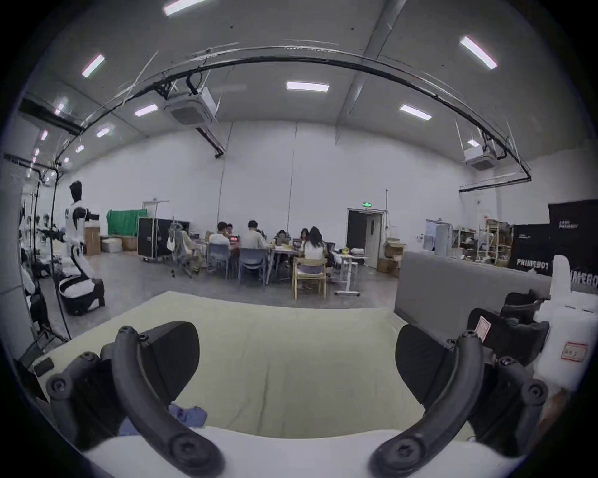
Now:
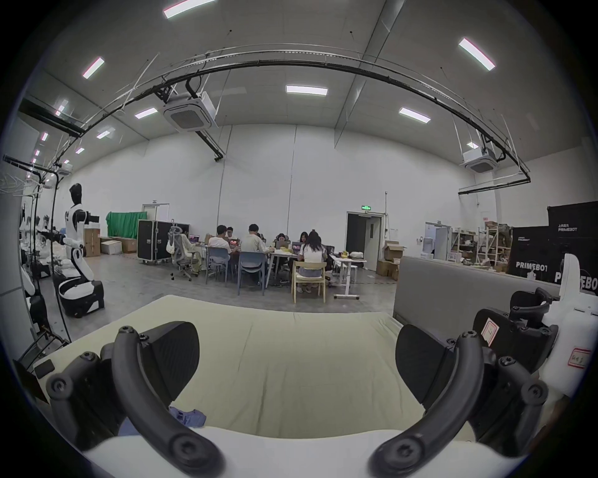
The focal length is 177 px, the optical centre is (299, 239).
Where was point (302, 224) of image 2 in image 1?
[303, 221]
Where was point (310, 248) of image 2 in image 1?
[311, 244]
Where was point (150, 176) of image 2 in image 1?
[150, 173]
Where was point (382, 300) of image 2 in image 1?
[383, 296]
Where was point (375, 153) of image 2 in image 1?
[376, 150]
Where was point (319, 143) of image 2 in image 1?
[320, 140]
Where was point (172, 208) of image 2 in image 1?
[172, 205]
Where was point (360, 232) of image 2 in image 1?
[361, 229]
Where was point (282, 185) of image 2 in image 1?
[282, 181]
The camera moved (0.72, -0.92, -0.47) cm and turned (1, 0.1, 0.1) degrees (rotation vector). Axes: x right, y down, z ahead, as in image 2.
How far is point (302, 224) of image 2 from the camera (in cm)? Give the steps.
Match in image 1: (303, 221)
Lens distortion: small
Without the rotation = (303, 221) rotated by (-1, -0.1, -0.1) degrees = (303, 224)
Shift in x = 303 - 302 = 1 px, too small to triangulate
Depth ≈ 611.3 cm
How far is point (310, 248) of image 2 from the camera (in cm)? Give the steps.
Match in image 1: (311, 244)
Lens distortion: small
Without the rotation = (311, 244) rotated by (-1, -0.1, -0.1) degrees = (311, 247)
Shift in x = 311 - 310 = 1 px, too small to triangulate
Depth ≈ 297.4 cm
